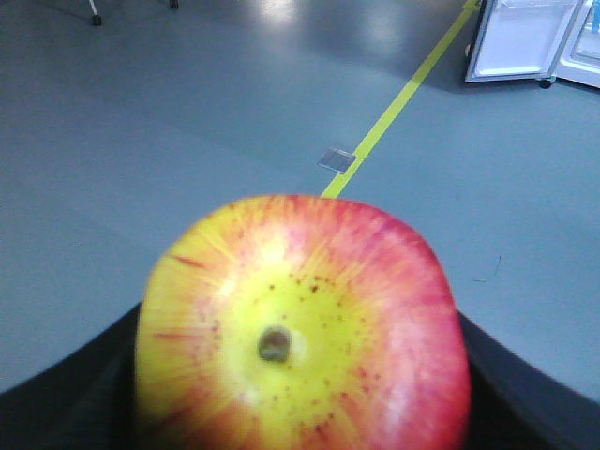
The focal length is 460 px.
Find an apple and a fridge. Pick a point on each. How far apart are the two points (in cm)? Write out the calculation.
Apple: pixel (298, 328), depth ≈ 8.9 cm
Fridge: pixel (545, 41), depth ≈ 193.7 cm
Gap across the image ≈ 125.4 cm
Depth gap = 193.7 - 8.9 = 184.8 cm
Straight-line distance = √(gap across the image² + depth gap²) = √(125.4² + 184.8²) = 223.3 cm
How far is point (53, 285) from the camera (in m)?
1.463
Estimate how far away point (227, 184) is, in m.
1.748
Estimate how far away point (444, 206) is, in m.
1.637
